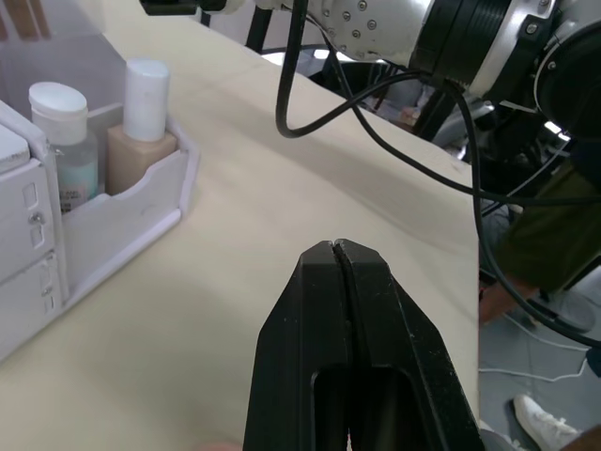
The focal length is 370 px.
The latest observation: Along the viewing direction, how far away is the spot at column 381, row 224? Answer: 39.1 cm
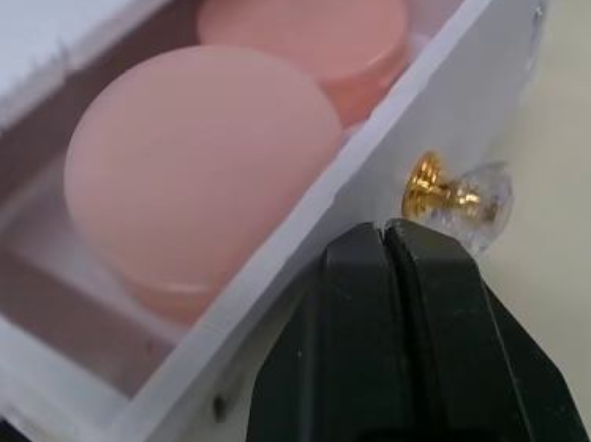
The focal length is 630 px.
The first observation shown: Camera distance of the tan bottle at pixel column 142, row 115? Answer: 22.2 cm
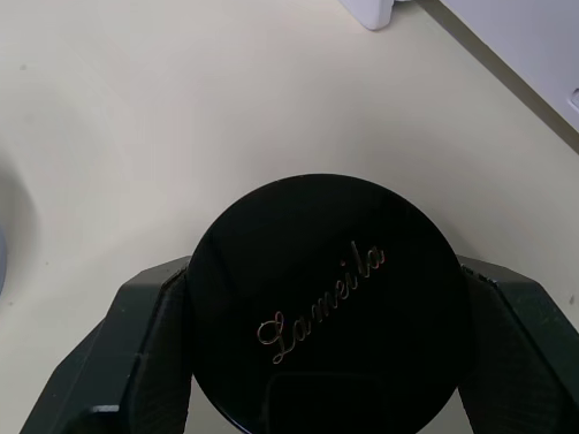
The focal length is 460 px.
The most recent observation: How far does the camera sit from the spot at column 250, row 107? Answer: 12.7 cm
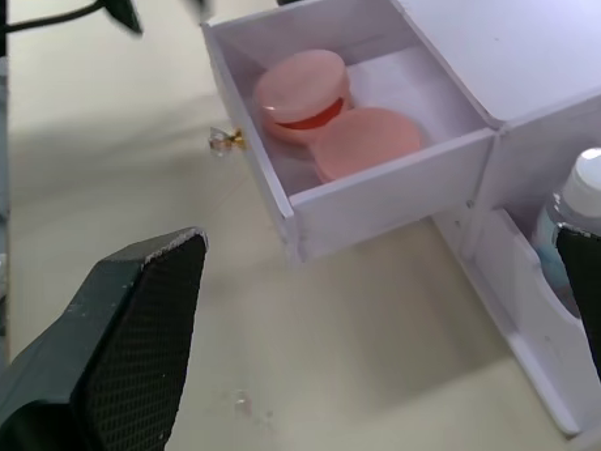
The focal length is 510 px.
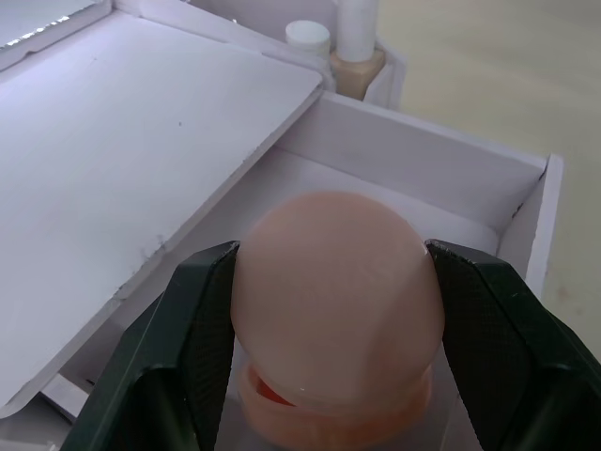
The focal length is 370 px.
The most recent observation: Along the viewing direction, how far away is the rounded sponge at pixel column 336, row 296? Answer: 8.1 cm
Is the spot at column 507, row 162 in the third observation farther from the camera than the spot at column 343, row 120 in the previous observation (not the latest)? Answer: no
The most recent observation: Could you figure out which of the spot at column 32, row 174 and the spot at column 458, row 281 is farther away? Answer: the spot at column 32, row 174
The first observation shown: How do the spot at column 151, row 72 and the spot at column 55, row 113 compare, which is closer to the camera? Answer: the spot at column 55, row 113
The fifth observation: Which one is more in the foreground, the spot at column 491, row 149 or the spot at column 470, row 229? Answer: the spot at column 491, row 149
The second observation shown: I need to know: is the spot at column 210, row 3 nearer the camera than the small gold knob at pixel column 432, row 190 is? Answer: no
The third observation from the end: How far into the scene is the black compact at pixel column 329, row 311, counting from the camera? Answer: 7.6 cm
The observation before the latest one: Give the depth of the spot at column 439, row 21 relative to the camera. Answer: 26.6 cm
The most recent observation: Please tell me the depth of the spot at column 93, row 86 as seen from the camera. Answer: 15.4 cm
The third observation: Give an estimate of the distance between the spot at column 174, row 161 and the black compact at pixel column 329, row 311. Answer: 6.4 cm
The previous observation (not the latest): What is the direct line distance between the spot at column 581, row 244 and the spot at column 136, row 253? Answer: 7.9 cm
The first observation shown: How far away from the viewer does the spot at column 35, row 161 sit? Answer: 13.9 cm
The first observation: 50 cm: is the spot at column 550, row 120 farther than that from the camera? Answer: no
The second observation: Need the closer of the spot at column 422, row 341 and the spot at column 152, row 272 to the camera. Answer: the spot at column 422, row 341
